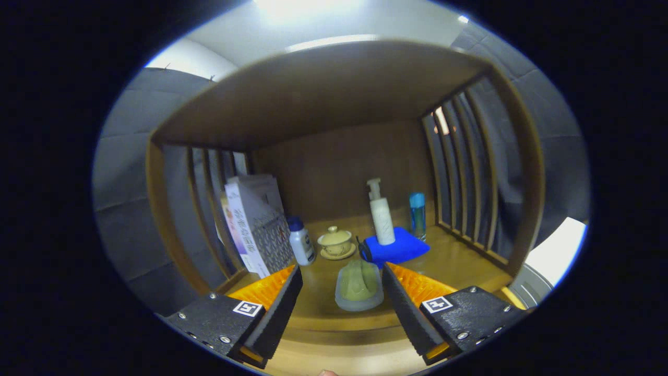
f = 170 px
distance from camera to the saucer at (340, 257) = 36.6 centimeters
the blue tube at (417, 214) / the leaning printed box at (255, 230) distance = 35.2 centimeters
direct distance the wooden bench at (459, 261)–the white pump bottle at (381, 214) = 21.8 centimeters
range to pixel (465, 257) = 25.1 centimeters
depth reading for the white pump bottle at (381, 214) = 38.6 centimeters
